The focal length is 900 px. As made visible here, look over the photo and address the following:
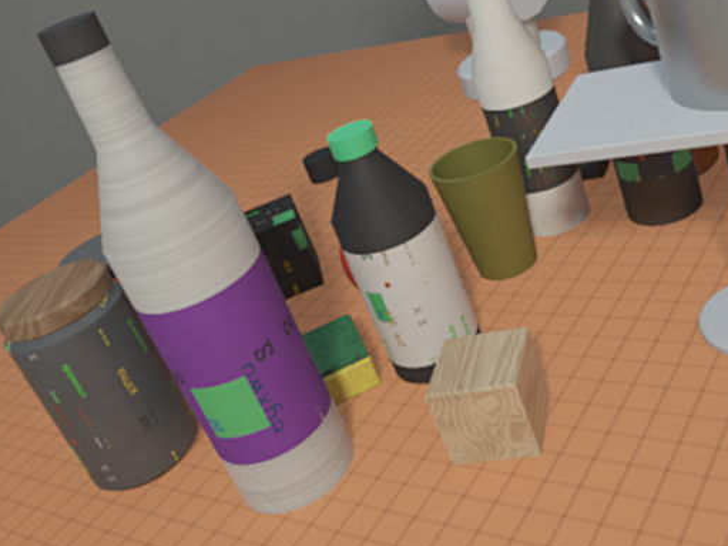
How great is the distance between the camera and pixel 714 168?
71.2 cm

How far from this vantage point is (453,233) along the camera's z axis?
78.6 centimetres

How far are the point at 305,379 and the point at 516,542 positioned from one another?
0.15 metres

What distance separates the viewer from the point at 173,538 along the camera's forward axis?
57.5 centimetres

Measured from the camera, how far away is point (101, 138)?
1.534 feet

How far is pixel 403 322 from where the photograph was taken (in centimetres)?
58.7

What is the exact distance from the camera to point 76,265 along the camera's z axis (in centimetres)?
62.3

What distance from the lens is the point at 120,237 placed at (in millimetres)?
477

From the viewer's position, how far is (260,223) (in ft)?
2.56

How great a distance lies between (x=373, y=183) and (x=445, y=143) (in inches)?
17.38

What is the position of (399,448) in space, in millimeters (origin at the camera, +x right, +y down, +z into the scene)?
(22, 108, 564)

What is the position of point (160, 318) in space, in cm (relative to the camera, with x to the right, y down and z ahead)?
(-10.8, 2.4, 49.4)

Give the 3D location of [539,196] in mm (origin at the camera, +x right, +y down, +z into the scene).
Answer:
(139, -61, 702)

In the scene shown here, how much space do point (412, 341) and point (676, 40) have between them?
10.20 inches

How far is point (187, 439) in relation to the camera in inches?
25.26

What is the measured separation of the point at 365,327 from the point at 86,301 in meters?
0.21

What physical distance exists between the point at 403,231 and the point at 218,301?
129mm
